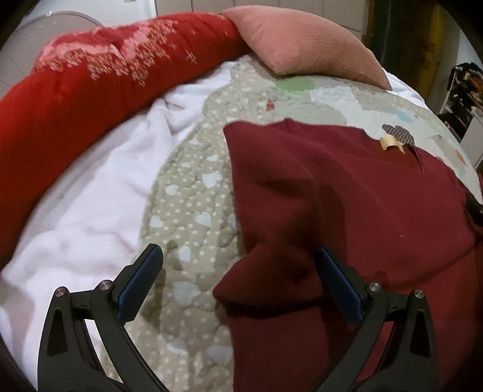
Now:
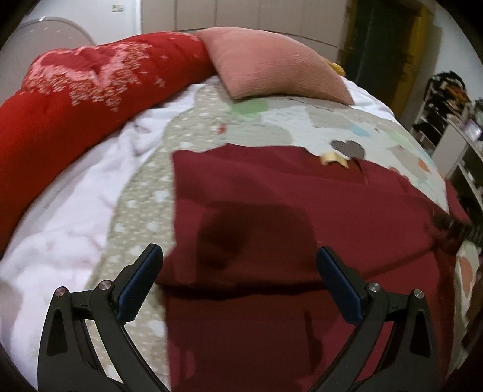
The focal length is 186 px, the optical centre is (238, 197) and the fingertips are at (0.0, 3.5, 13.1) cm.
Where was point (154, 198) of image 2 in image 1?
[202, 182]
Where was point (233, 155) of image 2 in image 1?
[297, 131]
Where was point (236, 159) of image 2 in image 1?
[300, 135]
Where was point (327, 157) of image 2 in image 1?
[386, 140]
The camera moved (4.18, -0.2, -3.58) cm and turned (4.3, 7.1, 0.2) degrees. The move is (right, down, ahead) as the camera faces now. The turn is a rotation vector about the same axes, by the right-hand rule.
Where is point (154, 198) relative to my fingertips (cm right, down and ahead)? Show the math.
Same point in image 1: (202, 182)
Lens distortion: too large to triangulate
Depth by eye ~ 18.9 cm
Right of the camera ~ -9.2 cm
Down from the camera ~ 0.1 cm
From the fingertips = (right, down, depth) - fingertips = (-9.2, 0.1, 18.9) - (0.0, 3.5, 13.1) = (-9.2, -3.4, 5.8) cm
Would closing now pinch that exact spot? no
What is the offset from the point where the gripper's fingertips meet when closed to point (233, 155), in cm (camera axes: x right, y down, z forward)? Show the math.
Same point in image 1: (297, 131)
Lens distortion: too large to triangulate
Depth by eye ~ 22.0 cm
Right of the camera = (x - centre x) * depth / focal length = (233 - 238) * 22.0 / 186 = -0.6 cm
Down from the camera = (y - centre y) * depth / focal length = (155 - 197) * 22.0 / 186 = -5.0 cm
From the fingertips = (right, down, depth) - fingertips = (-0.6, -5.0, 22.0) - (0.0, 3.5, 13.1) = (-0.6, -8.5, 8.9) cm
Would closing now pinch that exact spot? no
